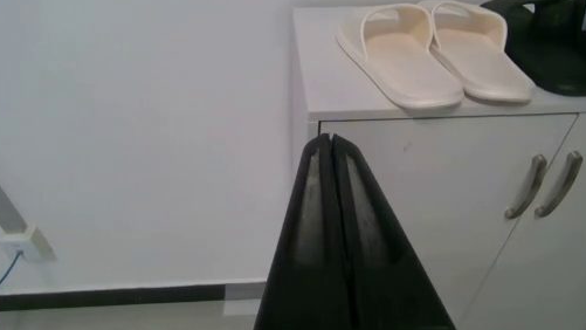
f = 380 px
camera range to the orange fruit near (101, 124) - Not visible
the spot at (191, 240) observed depth - 78.3 cm
pixel of the white cabinet - (454, 183)
the cream slippers near (434, 43) distance to camera - 36.8 cm
